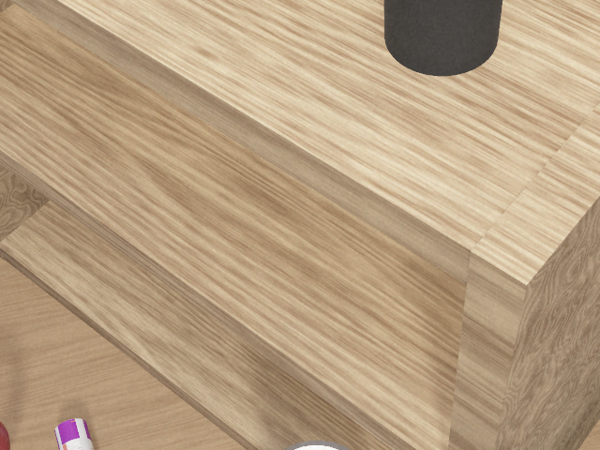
The photo places the spot at pixel column 453, row 112 at a depth of 293 millimetres.
From the spot at pixel column 500, row 350 to the spot at pixel column 455, row 339 it is 129 millimetres.
The spot at pixel column 455, row 339 lies at roughly 419 millimetres from the camera.
The vector from the spot at pixel column 277, row 382 to the spot at pixel column 81, row 152 has a length of 178 millimetres.
As the crow flies, the spot at pixel column 453, row 112 to the spot at pixel column 14, row 238 is 427 millimetres.
When the spot at pixel column 81, row 152 and the spot at pixel column 405, row 179 are compared by distance to the camera, the closer is the spot at pixel column 405, row 179.
